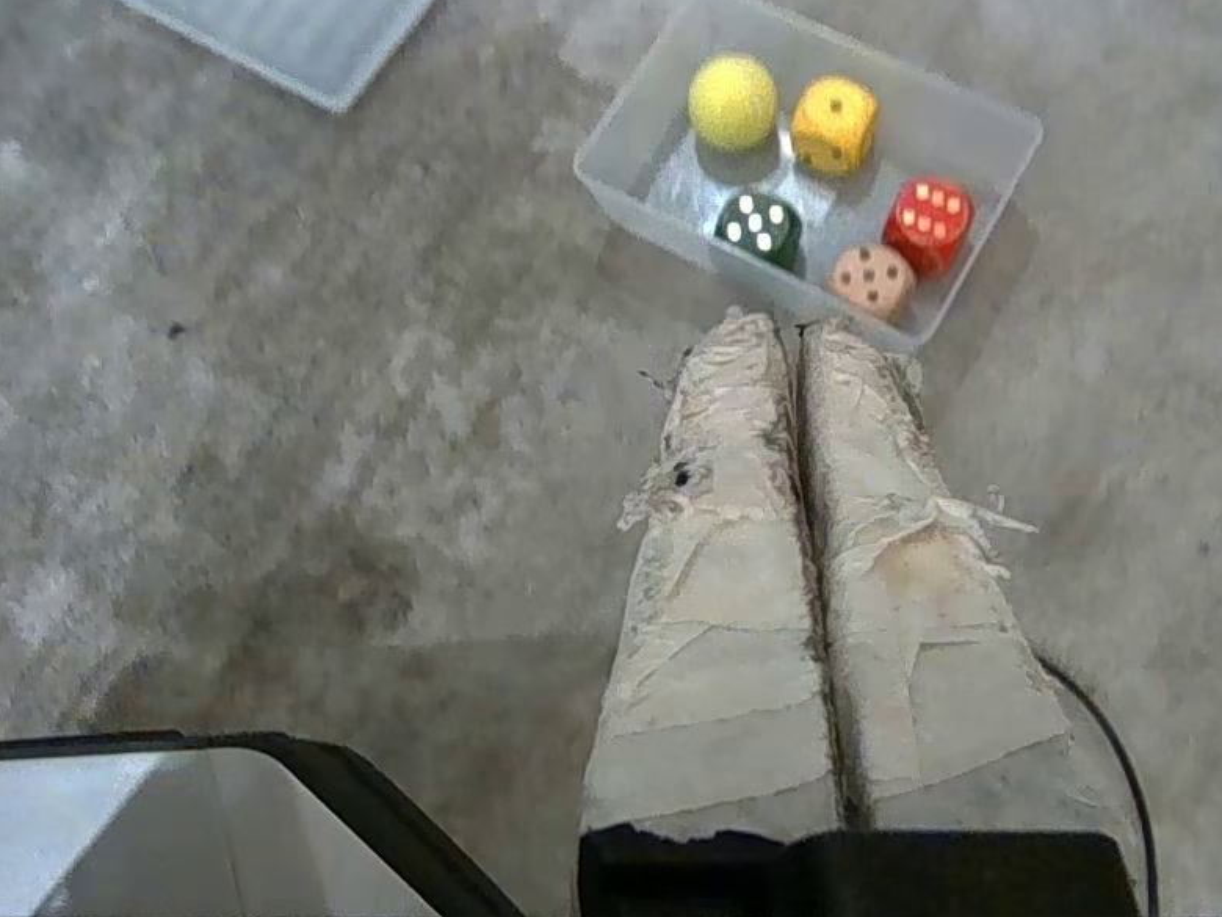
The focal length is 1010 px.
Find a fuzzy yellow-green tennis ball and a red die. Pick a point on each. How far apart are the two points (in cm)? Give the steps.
Fuzzy yellow-green tennis ball: pixel (737, 99), depth ≈ 70.3 cm
Red die: pixel (931, 206), depth ≈ 66.7 cm
Offset across the image ≈ 15.2 cm
Depth offset = 70.3 − 66.7 = 3.6 cm
Distance = √(offset across the image² + depth offset²) = √(15.2² + 3.6²) = 15.6 cm
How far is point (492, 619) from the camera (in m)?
0.671
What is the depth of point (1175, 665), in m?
0.622
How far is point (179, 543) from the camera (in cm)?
70.7
